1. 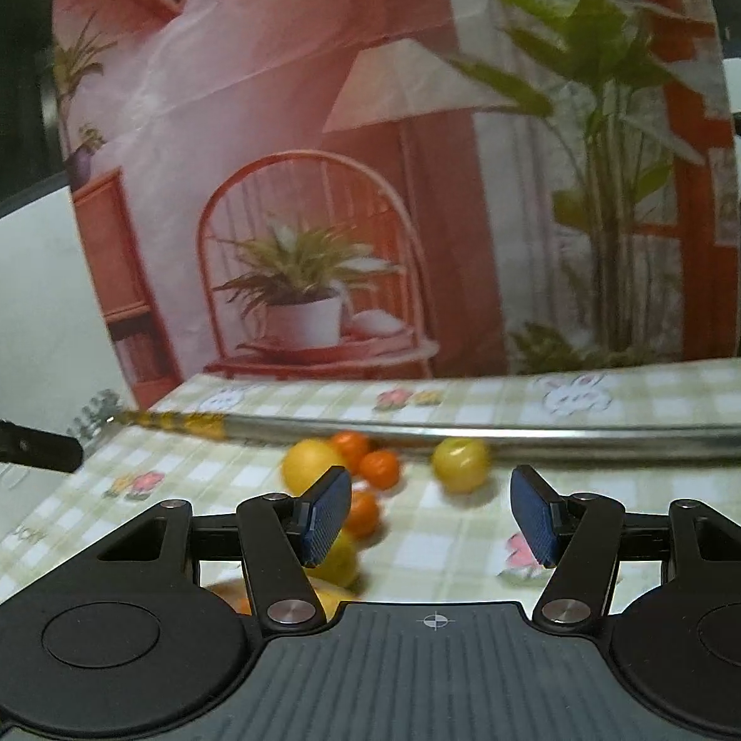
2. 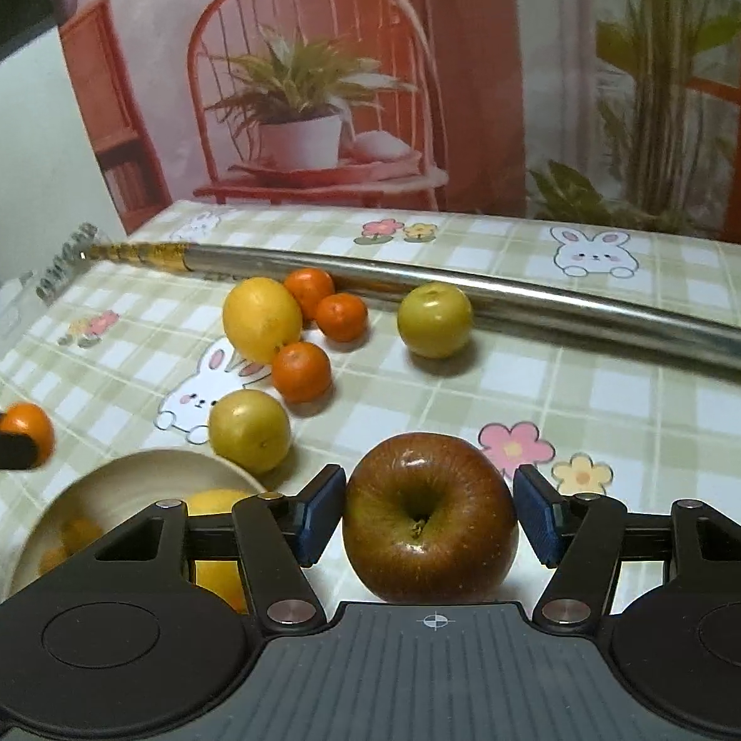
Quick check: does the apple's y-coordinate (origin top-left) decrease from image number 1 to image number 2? Yes
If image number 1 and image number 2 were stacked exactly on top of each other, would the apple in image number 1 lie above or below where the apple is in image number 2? Below
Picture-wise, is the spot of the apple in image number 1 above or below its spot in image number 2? Below
